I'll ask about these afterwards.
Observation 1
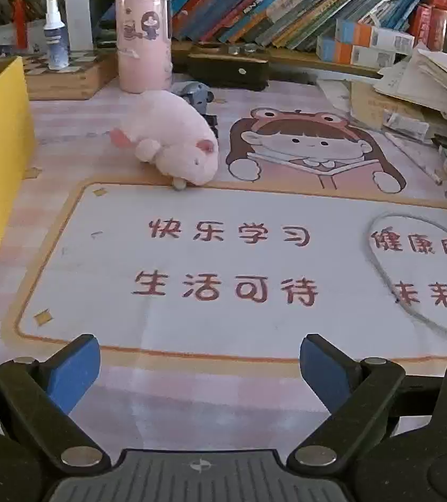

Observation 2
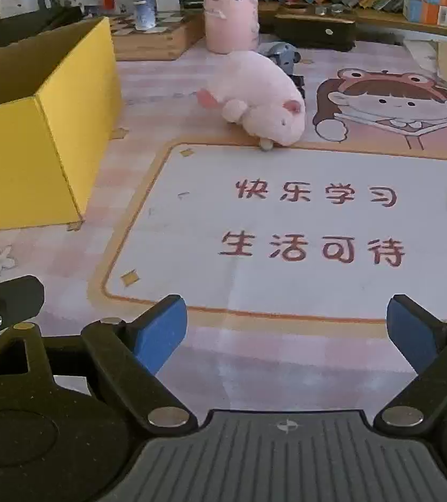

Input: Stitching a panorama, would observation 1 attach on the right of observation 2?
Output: yes
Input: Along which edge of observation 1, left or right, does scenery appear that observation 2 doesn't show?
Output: right
